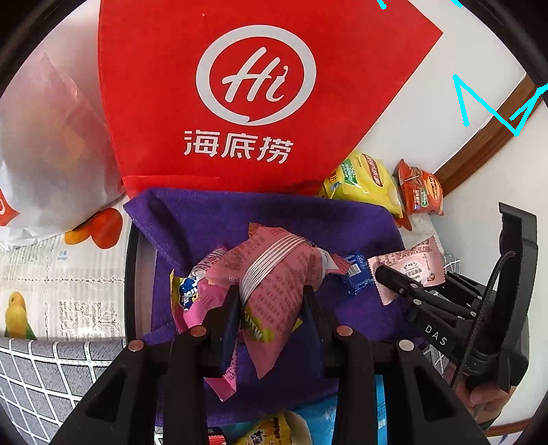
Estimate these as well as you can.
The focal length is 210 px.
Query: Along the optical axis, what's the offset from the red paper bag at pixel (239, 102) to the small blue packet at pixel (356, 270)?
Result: 10.4 centimetres farther.
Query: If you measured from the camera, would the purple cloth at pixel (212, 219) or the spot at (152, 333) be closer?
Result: the spot at (152, 333)
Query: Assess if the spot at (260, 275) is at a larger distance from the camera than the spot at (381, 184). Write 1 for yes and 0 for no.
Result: 0
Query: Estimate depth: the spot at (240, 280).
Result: Around 10.9 centimetres.
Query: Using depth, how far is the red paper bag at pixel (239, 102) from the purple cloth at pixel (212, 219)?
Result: Roughly 12.1 centimetres in a straight line.
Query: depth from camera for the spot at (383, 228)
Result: It's 28.0 centimetres away.
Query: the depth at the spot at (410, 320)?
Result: I'd say 11.7 centimetres.
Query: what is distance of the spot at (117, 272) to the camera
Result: The camera is 16.8 centimetres from the spot at (117, 272).
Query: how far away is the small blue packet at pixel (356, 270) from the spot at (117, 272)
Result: The distance is about 26.3 centimetres.
